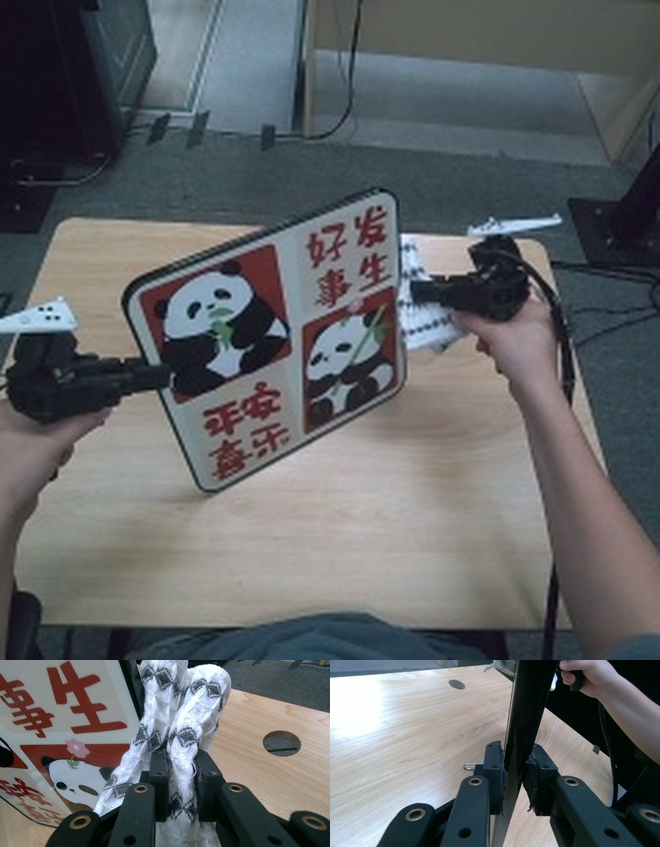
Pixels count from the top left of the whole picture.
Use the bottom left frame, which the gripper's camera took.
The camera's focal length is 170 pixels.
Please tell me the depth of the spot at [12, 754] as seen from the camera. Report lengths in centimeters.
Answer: 17 cm
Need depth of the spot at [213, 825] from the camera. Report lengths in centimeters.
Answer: 8 cm
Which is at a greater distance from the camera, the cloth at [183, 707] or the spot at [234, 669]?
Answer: the spot at [234, 669]
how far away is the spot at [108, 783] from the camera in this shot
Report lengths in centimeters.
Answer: 9 cm
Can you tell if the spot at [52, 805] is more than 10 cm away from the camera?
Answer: yep
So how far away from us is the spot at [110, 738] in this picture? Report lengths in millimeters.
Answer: 124 mm
